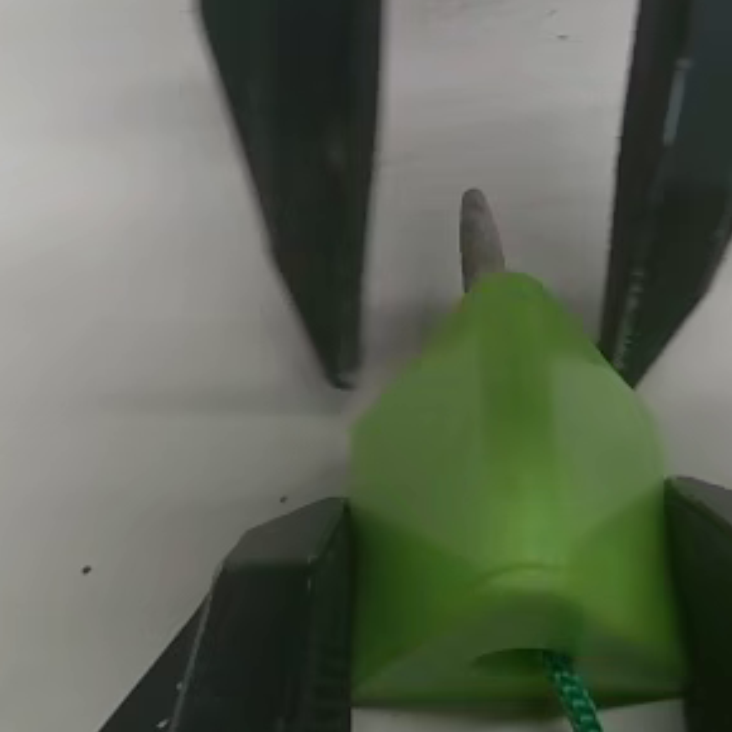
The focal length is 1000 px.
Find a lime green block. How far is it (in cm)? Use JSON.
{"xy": [508, 458], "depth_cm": 8.0}
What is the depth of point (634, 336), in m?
0.104
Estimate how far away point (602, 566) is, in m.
0.079
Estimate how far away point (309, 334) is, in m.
0.106
